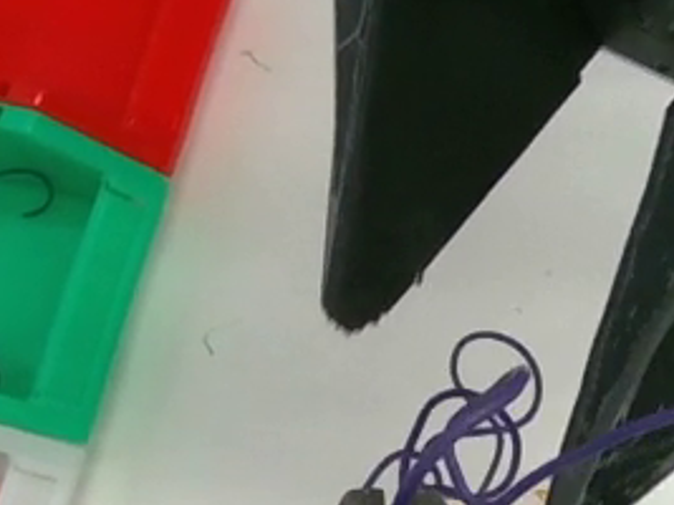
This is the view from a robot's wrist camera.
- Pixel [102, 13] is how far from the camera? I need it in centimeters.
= 54.5
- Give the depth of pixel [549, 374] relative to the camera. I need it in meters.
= 0.455
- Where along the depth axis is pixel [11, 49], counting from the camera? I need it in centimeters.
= 54.8
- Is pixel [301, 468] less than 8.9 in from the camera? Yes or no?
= No.
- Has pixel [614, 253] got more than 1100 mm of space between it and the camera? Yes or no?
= No.
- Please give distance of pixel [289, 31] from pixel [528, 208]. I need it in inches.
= 5.6
